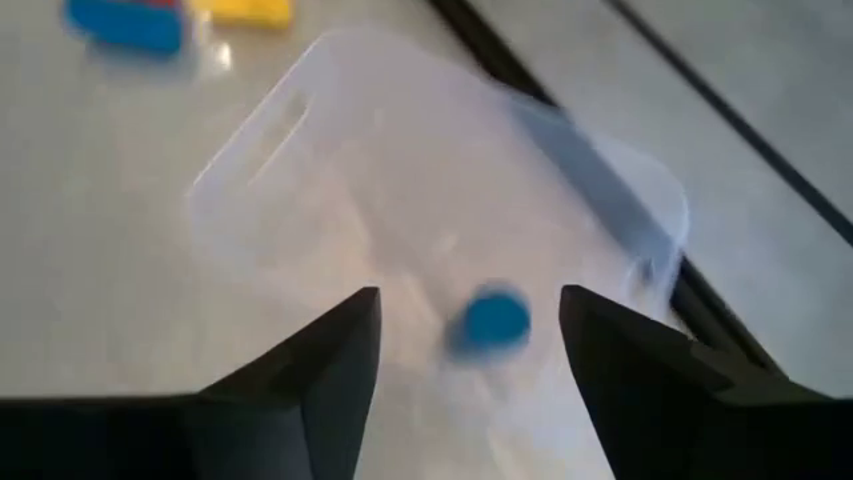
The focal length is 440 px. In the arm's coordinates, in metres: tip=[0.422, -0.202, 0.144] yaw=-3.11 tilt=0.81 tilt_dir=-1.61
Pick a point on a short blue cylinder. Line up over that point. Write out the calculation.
Short blue cylinder: at (496, 320)
Going straight down, the gripper lands at: (424, 387)
Offset right in the image ≈ 0.026 m
Offset up in the image ≈ 0.020 m
Image right, in the arm's axes = (cos(yaw), sin(yaw)) = (cos(-3.11), sin(-3.11)) = (-1.000, -0.032)
Image up, in the arm's axes = (-sin(yaw), cos(yaw)) = (0.032, -1.000)
Move = offset right * image right + offset up * image up = 0.026 * (-1.000, -0.032) + 0.020 * (0.032, -1.000) = (-0.025, -0.021) m
Target = tip + move = (0.422, -0.202) + (-0.025, -0.021) = (0.397, -0.223) m
Length of the move = sqrt((-0.025)^2 + (-0.021)^2) = 0.033 m
Lined up before the move (within 0.02 m)? 0.033 >= 0.02, so no
